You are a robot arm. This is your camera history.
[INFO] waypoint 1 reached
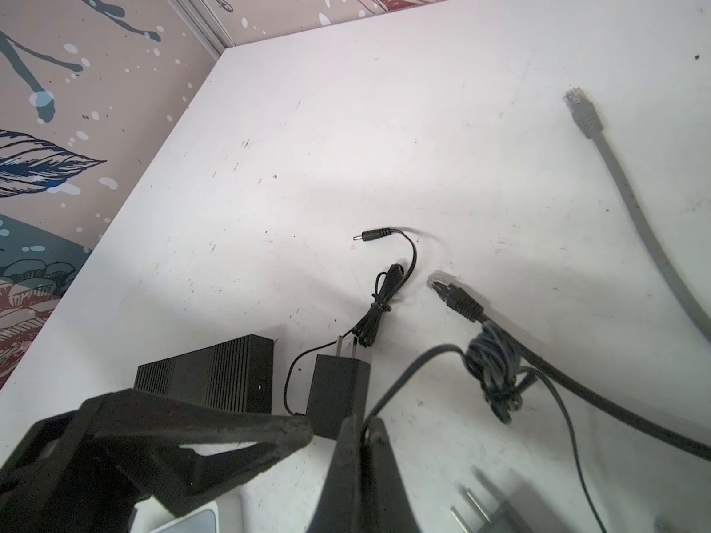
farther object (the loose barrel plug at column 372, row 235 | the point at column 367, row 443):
loose barrel plug at column 372, row 235
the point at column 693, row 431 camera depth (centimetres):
14.3
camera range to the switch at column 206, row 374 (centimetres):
25.6
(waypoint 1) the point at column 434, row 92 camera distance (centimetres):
30.6
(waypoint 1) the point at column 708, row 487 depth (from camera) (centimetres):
13.5
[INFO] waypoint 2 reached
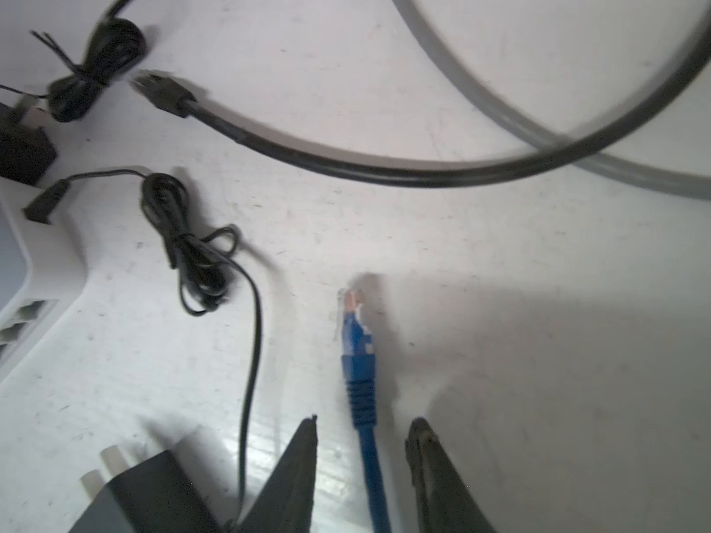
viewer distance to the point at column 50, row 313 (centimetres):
15.4
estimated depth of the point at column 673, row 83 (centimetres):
9.3
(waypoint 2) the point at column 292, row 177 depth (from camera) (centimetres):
13.2
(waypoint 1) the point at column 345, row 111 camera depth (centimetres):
35.7
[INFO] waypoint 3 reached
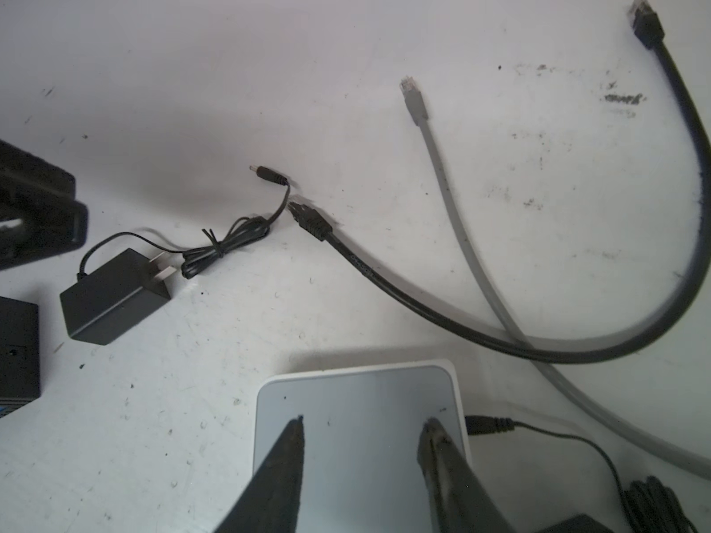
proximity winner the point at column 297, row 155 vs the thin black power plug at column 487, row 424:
thin black power plug at column 487, row 424
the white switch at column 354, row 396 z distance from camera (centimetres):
14.8
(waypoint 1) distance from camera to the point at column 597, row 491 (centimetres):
15.0
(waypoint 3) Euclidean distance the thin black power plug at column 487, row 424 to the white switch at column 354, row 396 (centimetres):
6.9
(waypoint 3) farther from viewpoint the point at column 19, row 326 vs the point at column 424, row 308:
point at column 19, row 326
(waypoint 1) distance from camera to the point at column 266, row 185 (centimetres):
36.8
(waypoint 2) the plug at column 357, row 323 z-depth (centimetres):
10.8
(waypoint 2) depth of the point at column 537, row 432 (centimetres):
9.6
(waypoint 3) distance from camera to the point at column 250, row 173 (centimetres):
24.2
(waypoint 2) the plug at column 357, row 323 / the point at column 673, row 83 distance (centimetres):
12.7
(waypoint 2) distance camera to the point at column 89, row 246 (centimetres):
16.0
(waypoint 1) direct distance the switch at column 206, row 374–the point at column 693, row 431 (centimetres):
31.1
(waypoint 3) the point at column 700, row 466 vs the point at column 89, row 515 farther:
point at column 89, row 515
